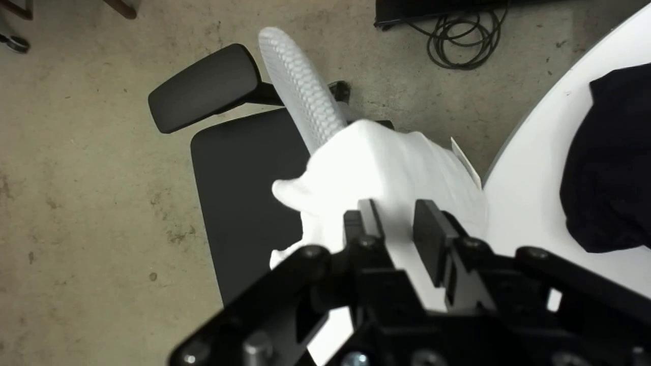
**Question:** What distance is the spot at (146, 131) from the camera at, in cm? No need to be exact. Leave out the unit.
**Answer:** 139

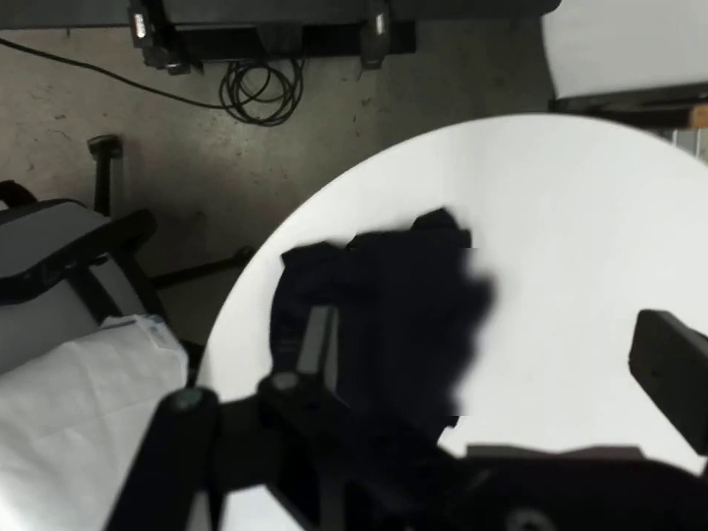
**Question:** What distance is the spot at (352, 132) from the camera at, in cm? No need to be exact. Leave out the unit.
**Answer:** 135

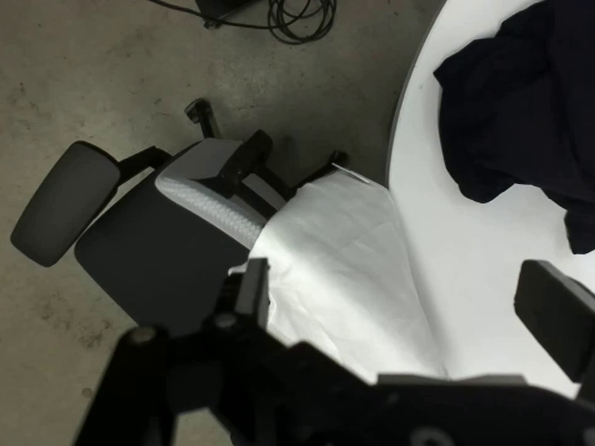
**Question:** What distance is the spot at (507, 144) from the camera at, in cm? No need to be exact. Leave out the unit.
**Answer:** 53

